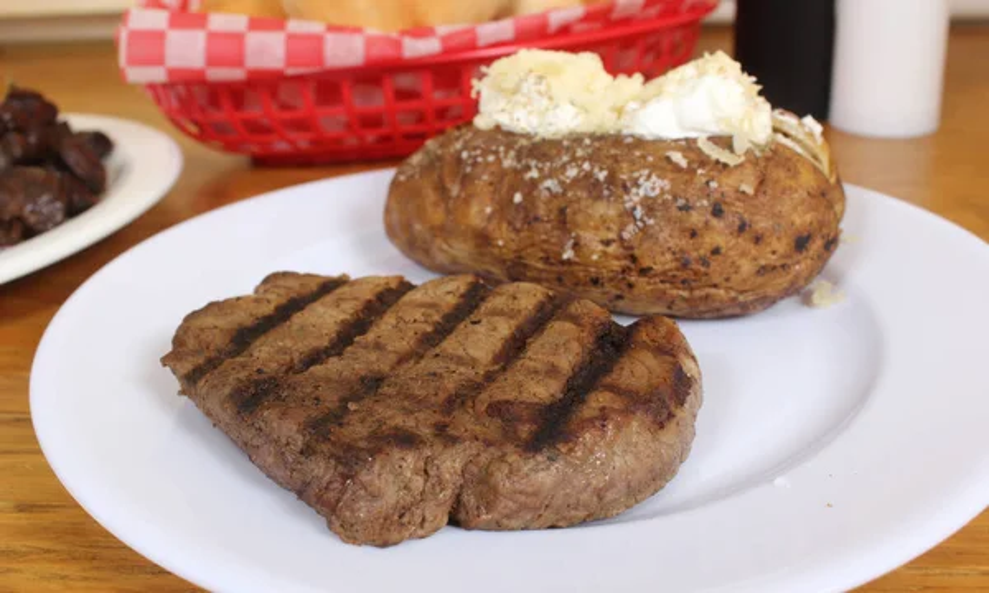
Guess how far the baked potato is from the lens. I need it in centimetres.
approx. 46.6 cm
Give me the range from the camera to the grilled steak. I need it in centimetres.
approx. 38.1 cm
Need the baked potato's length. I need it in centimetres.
approx. 13.4 cm
